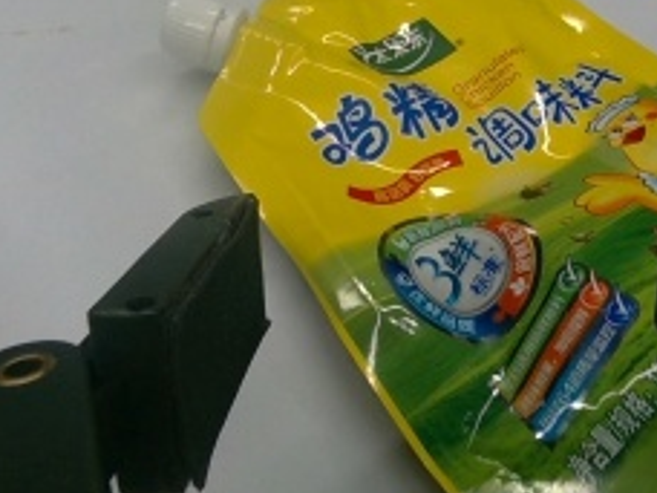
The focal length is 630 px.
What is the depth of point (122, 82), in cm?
19.7
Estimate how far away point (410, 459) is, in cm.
13.6
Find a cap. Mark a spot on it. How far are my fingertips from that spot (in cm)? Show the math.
Where the fingertips would meet: at (457, 238), depth ~ 11.2 cm
Cap: at (203, 21), depth ~ 18.4 cm
Ahead = object depth - fingertip depth = 18.4 - 11.2 = 7.2 cm
Right of the fingertips ~ -6.8 cm
Down from the fingertips ~ -6.0 cm
Straight-line distance = sqrt(ahead**2 + right**2 + down**2) = sqrt(7.2**2 + (-6.8)**2 + (-6.0)**2) = 11.6 cm
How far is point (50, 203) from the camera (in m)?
0.17
